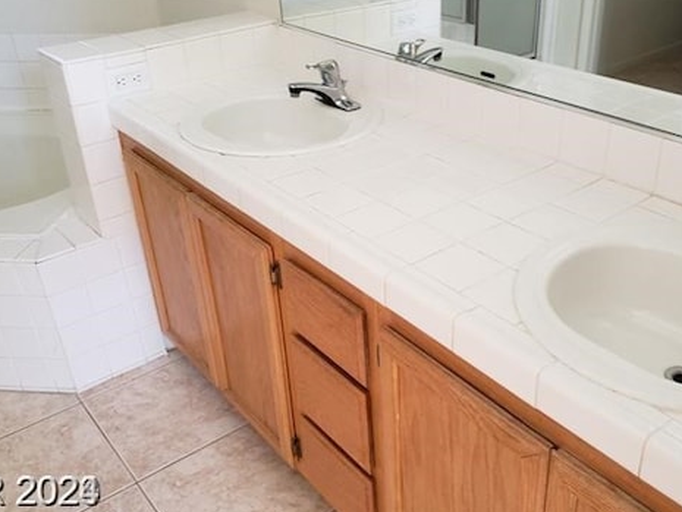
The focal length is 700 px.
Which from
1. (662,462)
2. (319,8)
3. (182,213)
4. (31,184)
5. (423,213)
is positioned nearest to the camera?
(662,462)

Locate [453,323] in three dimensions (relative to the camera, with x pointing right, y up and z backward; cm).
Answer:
(16, -9, -98)

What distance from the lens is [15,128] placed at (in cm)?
299

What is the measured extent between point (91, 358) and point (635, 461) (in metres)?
1.82

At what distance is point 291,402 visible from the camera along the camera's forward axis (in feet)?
5.32

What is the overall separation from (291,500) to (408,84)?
42.8 inches

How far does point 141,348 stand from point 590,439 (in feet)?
5.76

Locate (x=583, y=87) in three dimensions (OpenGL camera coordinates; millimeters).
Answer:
(476, 332, -1356)

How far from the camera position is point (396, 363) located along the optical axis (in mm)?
1167

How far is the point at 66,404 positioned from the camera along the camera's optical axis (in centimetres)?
220

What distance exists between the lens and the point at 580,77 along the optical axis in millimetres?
1372

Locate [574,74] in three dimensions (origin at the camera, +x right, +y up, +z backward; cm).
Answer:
(47, 37, -139)

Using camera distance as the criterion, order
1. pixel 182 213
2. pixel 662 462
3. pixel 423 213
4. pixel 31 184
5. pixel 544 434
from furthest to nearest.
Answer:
pixel 31 184 → pixel 182 213 → pixel 423 213 → pixel 544 434 → pixel 662 462

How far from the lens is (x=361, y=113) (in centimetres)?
174

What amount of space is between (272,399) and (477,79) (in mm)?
878

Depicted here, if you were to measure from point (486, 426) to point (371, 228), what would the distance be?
395 mm

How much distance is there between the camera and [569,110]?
1.35 m

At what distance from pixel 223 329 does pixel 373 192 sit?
0.66 m

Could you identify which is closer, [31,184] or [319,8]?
[319,8]

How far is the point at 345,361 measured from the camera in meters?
1.33

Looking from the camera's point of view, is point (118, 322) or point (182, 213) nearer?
point (182, 213)

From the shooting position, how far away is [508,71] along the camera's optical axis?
4.93 ft

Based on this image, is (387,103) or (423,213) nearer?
(423,213)
